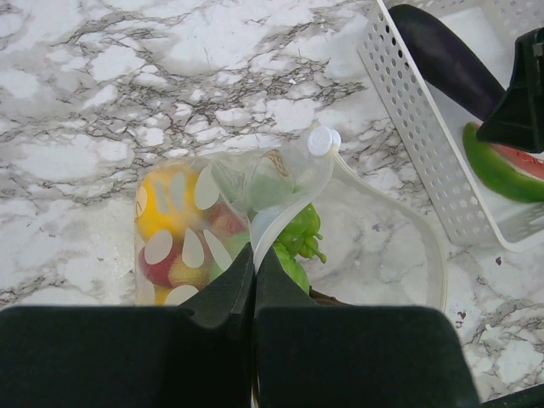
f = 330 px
Q1. Please tell me the depth of the spot at <386, 58> as seen from the camera. No need to be exact.
A1. 0.36 m

Q2. Which is nearer to us in this shot, the spot at <416, 121> or the spot at <266, 295>?
A2. the spot at <266, 295>

Q3. Quick one: depth of the spot at <175, 258>? No need to be exact.
A3. 0.22 m

Q4. Could you tell me how far apart the spot at <175, 258> and the spot at <386, 58> really are? No need to be exact.
A4. 0.30 m

Q5. Does the spot at <438, 150> fall at a range of less than 0.77 m from the camera?
A5. yes

Q6. Could you estimate how far the spot at <482, 360> is from the camera? No need to be exact.
A6. 0.36 m

Q7. How far from the camera would you say the spot at <456, 94> is? No need to be exact.
A7. 0.35 m

